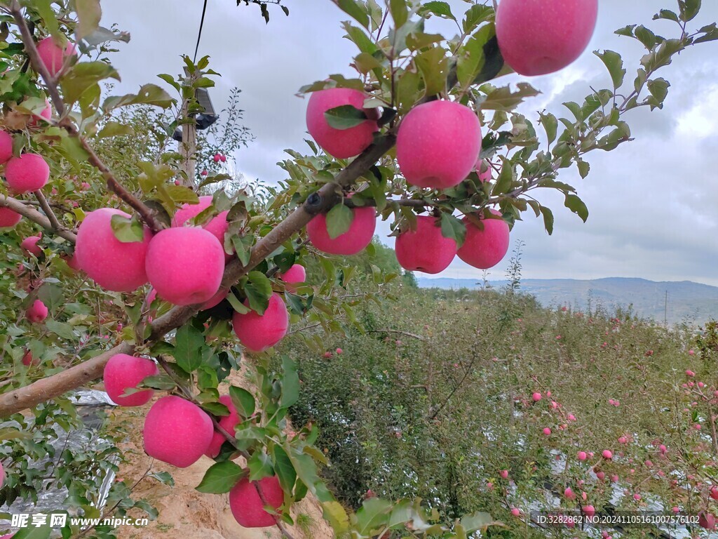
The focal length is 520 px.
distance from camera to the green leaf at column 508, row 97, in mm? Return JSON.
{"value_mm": 487}
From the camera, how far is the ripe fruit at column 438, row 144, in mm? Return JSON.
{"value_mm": 474}
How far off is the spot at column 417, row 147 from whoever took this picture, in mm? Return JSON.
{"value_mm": 478}
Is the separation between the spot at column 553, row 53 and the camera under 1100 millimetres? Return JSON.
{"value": true}
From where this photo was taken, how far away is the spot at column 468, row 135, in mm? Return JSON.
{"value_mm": 498}
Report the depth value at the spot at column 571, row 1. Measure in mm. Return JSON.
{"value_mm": 436}
